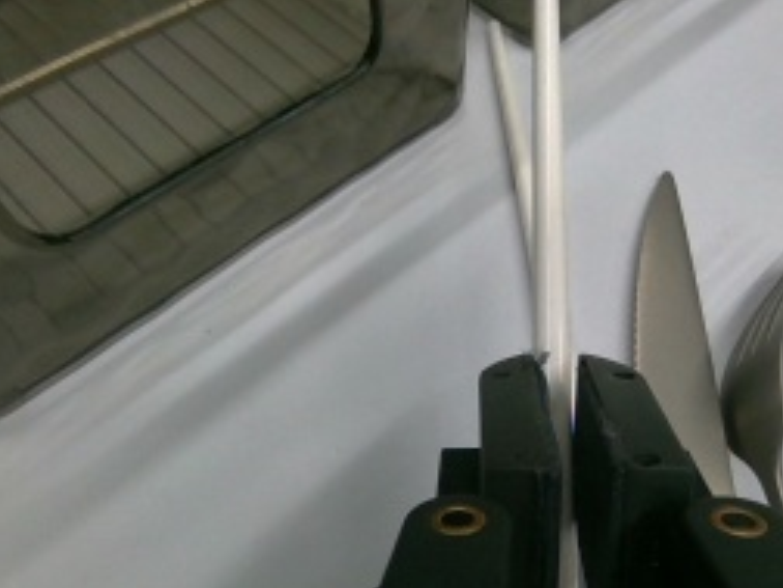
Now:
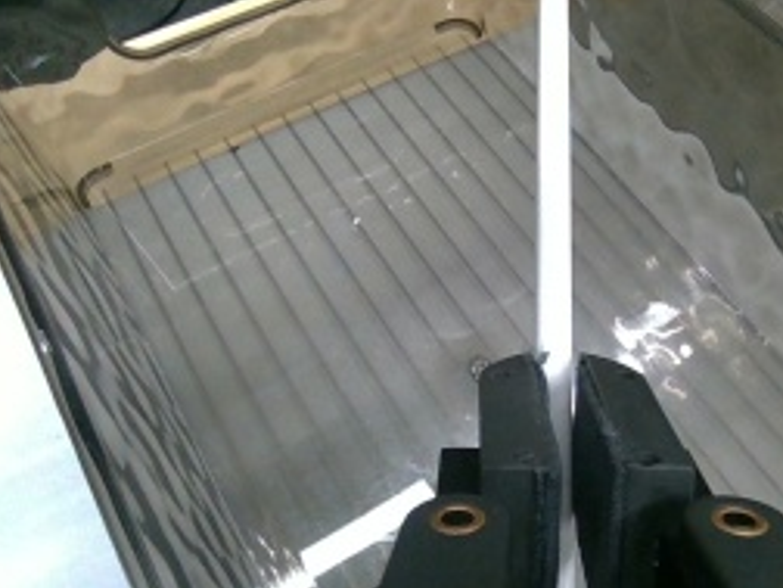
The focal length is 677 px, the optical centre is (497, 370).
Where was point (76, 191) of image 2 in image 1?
out of view
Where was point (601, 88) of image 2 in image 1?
out of view
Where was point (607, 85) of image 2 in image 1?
out of view
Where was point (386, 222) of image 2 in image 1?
out of view
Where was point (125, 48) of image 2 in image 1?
out of view
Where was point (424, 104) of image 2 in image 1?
out of view
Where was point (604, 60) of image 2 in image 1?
out of view
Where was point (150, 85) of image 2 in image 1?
out of view
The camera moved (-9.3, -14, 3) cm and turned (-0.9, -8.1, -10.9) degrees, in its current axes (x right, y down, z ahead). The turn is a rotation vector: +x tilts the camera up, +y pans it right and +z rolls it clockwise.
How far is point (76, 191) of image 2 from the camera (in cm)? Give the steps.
In image 1: out of view, so can't triangulate
Depth by eye ≈ 21.2 cm
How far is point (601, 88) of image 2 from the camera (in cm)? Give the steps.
In image 1: out of view, so can't triangulate
Depth by eye ≈ 20.3 cm
